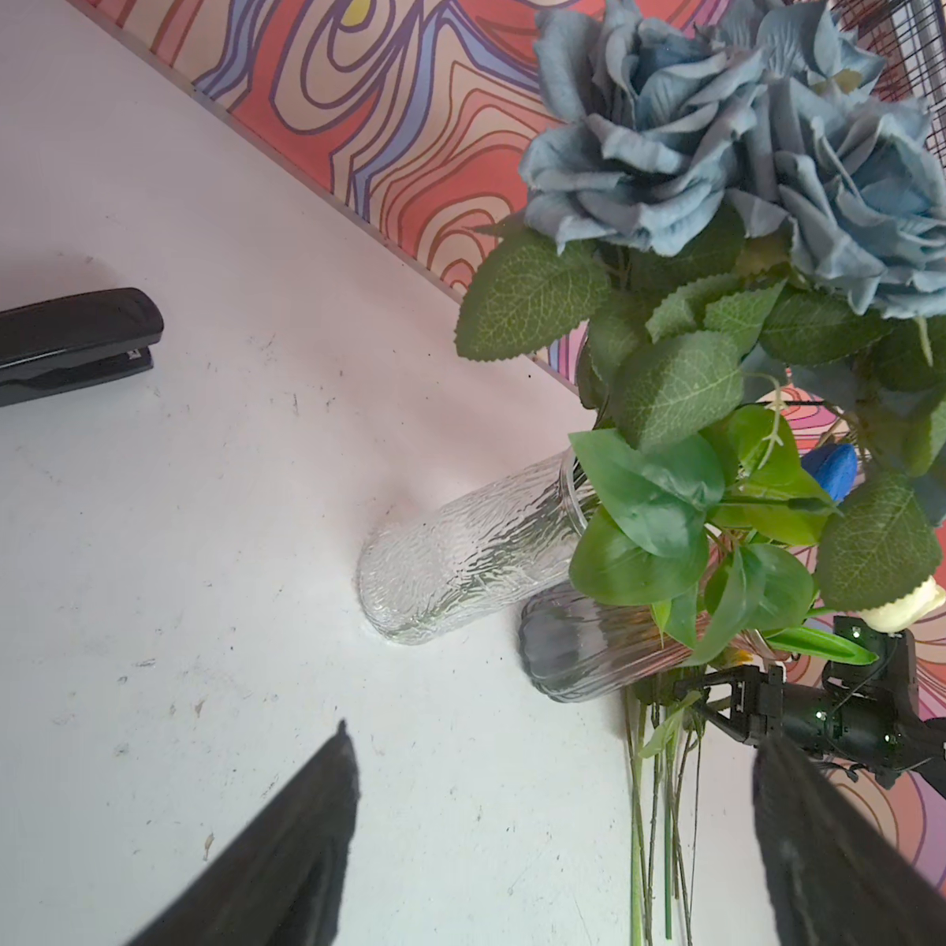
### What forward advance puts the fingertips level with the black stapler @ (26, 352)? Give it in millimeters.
187mm.

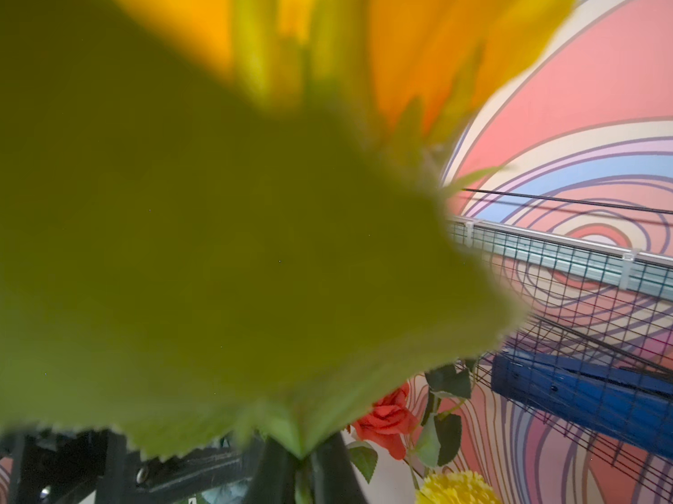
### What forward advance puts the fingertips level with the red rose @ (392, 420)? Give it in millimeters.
96mm.

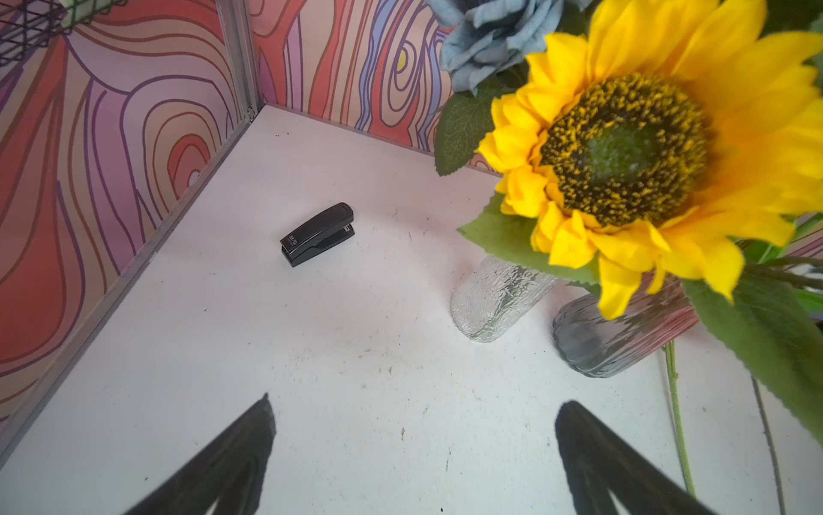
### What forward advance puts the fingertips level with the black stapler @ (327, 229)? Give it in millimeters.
293mm.

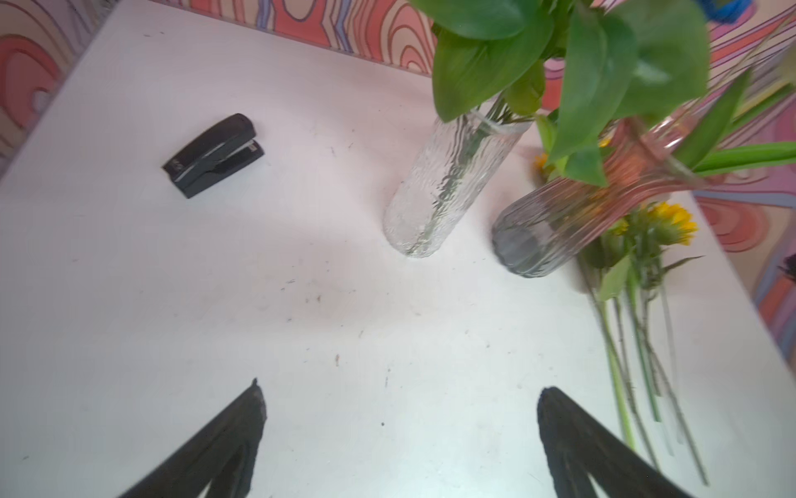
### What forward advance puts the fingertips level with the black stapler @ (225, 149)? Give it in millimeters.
254mm.

